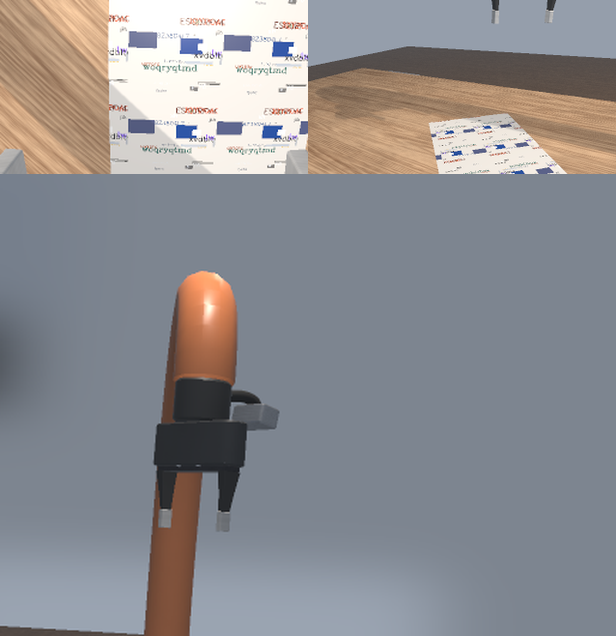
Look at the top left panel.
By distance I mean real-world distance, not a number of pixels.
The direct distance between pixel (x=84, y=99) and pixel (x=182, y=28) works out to 12.1cm.
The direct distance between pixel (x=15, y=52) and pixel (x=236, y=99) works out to 22.6cm.
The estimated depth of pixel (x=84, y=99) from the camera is 39.3cm.
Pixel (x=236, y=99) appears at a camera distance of 38.8cm.
